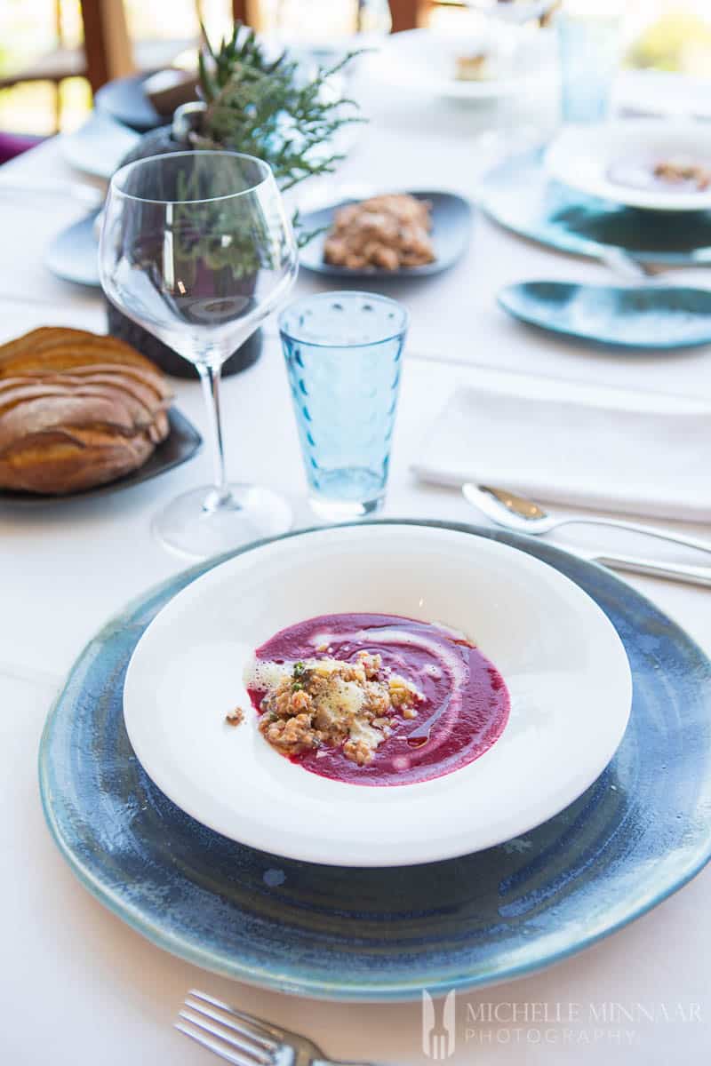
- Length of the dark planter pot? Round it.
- That's around 7 inches.
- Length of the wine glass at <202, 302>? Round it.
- That's around 9 inches.
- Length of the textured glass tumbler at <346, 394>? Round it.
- That's around 5 inches.
